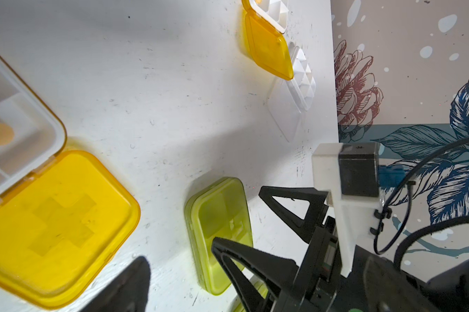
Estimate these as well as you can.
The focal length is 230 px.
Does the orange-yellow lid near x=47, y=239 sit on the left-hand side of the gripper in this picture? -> Yes
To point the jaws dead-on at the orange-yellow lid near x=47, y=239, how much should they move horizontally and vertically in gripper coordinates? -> Left: 12.5 centimeters and down: 2.8 centimeters
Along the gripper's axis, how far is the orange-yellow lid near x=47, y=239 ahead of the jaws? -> Approximately 3.6 centimeters
